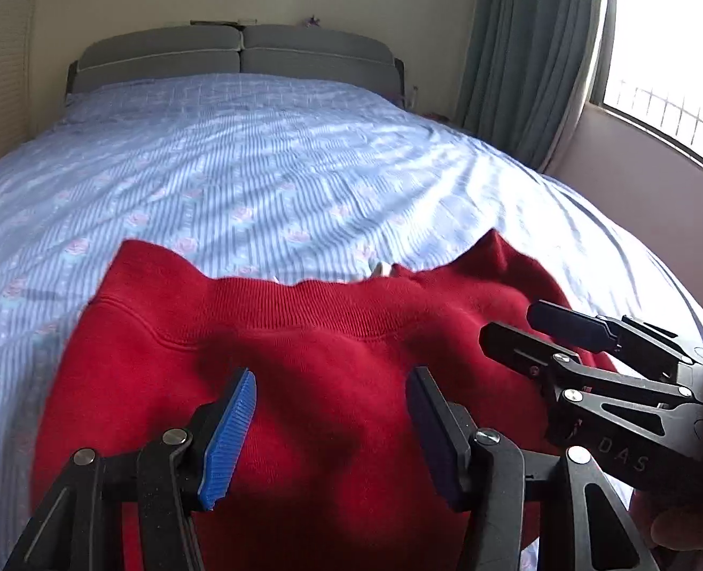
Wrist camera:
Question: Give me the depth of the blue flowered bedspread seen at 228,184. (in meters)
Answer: 0.35 m

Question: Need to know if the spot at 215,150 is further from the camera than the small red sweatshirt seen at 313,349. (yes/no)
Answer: yes

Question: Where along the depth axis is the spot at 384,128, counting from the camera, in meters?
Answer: 0.86 m

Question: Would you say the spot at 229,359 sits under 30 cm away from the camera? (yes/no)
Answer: yes

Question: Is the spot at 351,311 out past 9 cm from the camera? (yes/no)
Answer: yes

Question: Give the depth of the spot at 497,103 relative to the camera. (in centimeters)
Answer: 170 cm

